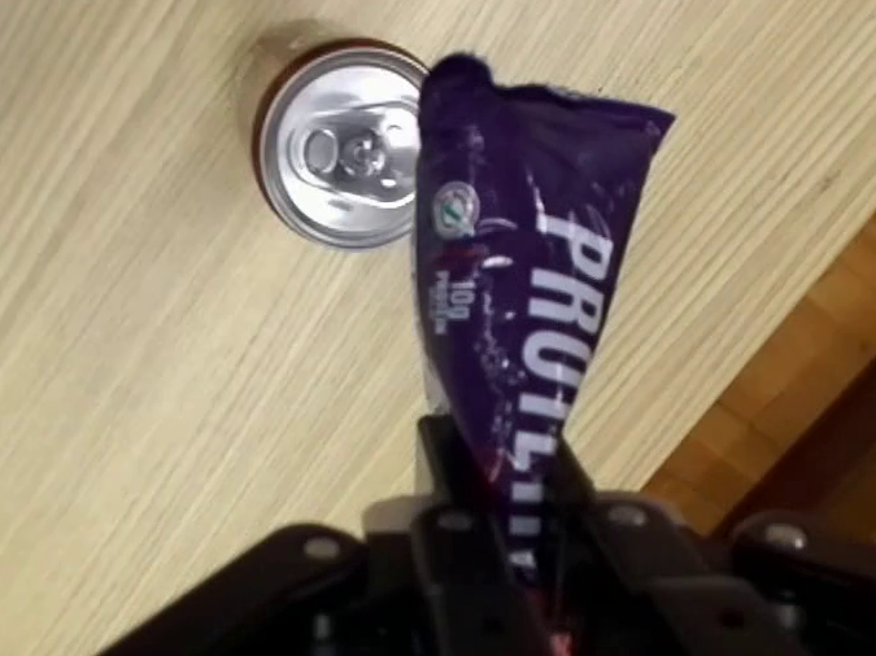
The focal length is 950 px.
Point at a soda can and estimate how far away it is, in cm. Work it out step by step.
Location: (334, 84)
Endpoints: (321, 242), (337, 34)
Span in the image = sqrt((337 - 321)**2 + (242 - 34)**2) = 209 px
Physical span ~ 5.4 cm
Depth = focal length * physical span / span in the image = 950 * 5.4 / 209 = 24.5 cm
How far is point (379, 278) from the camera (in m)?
0.38
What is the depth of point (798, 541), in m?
0.12
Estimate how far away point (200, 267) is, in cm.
36.5
